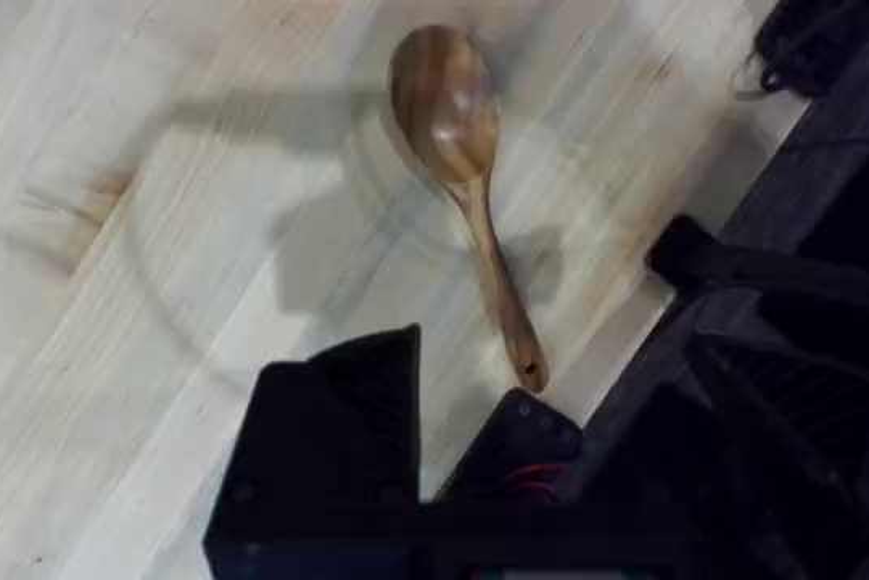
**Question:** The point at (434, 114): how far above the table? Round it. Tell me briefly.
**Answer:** It's 3 cm up.

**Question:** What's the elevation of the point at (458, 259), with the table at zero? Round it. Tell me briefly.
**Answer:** Its height is 0 cm.

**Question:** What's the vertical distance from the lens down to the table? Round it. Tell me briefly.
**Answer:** The camera is at 39 cm.

